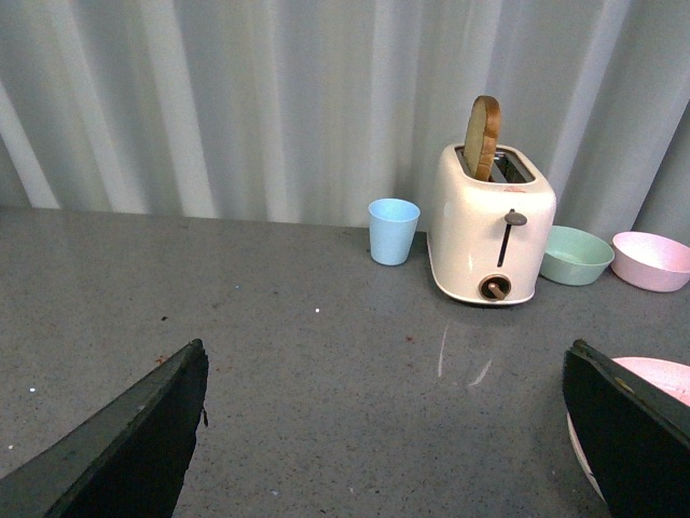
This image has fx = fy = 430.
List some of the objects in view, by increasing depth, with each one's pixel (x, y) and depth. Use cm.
1. pink plate: [671, 378]; 45.1 cm
2. cream toaster: [486, 241]; 52.1 cm
3. bread slice: [483, 128]; 53.1 cm
4. blue cup: [392, 221]; 62.0 cm
5. pink bowl: [647, 261]; 68.6 cm
6. green bowl: [573, 257]; 69.5 cm

